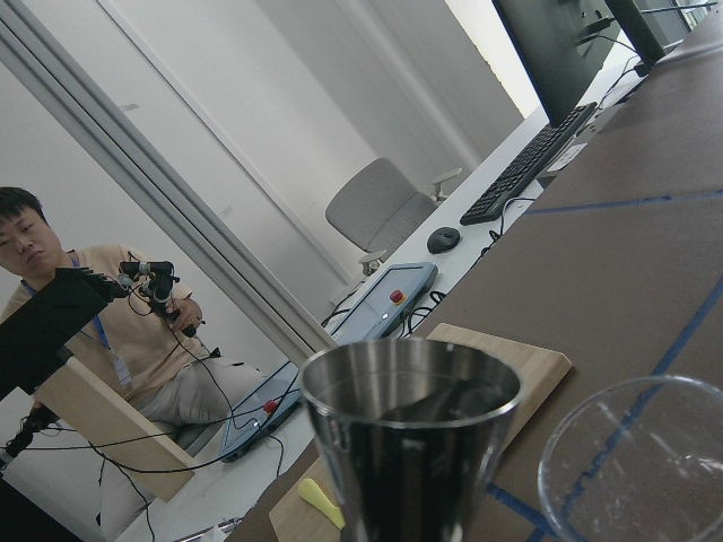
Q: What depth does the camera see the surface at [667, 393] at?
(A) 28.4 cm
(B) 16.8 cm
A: B
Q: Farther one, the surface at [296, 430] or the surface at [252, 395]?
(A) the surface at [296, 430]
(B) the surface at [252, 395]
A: B
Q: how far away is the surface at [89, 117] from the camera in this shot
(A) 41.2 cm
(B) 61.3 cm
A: B
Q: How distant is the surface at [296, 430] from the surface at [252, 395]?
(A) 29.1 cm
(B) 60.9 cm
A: A
